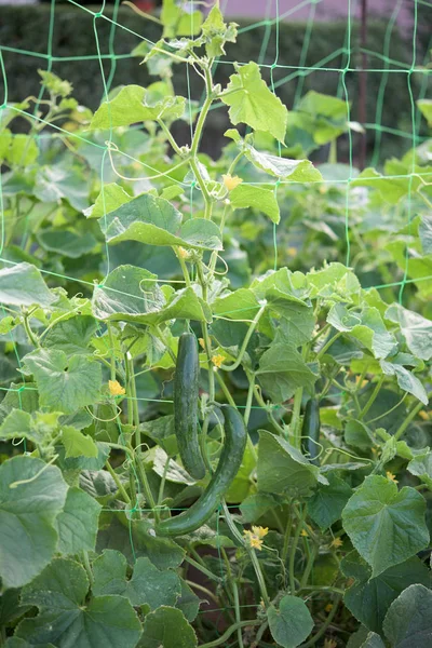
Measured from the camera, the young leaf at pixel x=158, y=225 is 6 ft away.
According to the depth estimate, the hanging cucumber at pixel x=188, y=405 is 6 ft from the camera.
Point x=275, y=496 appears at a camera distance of 6 ft.
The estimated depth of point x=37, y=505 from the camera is 5 ft.
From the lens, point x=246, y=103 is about 6 ft away.
